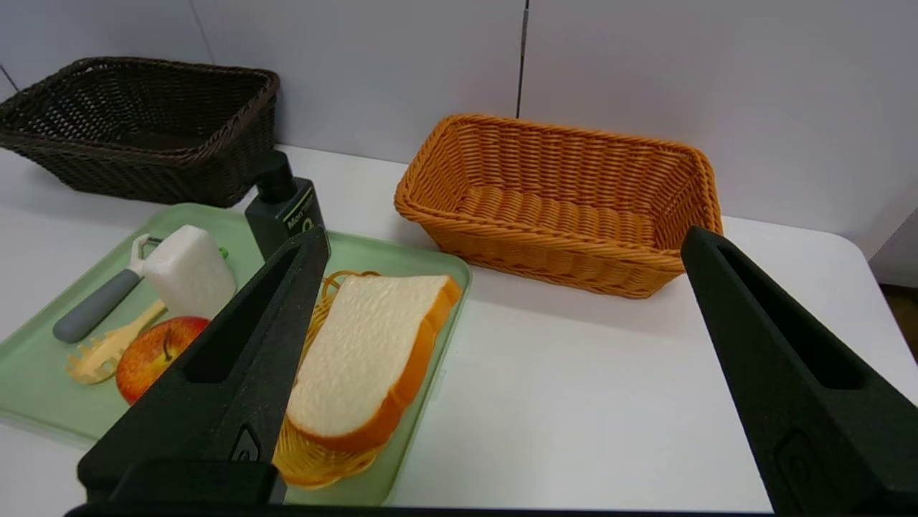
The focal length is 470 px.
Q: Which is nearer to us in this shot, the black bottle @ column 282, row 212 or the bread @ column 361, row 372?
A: the bread
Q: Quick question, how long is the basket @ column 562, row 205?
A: 0.293 meters
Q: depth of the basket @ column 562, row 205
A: 0.556 meters
